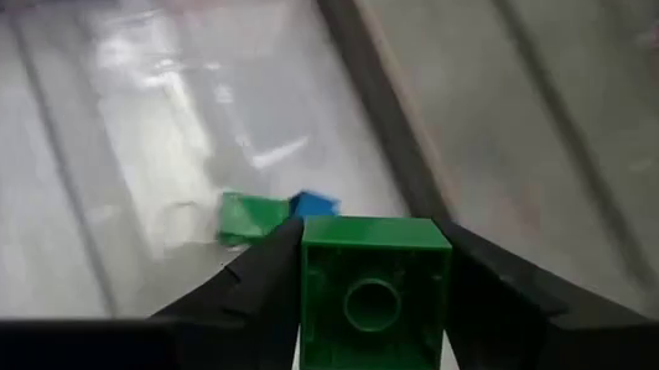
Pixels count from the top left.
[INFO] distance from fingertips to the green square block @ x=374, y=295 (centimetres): 2.1
